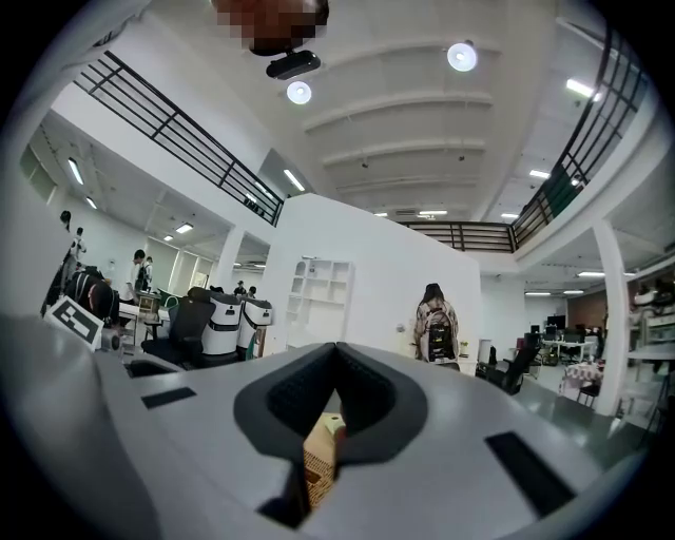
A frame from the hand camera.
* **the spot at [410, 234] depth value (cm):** 232
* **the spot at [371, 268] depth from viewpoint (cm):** 237
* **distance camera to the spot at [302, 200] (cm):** 354
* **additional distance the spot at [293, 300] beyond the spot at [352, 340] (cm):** 41
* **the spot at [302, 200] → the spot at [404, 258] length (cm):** 266
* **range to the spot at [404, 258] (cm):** 224
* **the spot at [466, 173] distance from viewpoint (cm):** 407
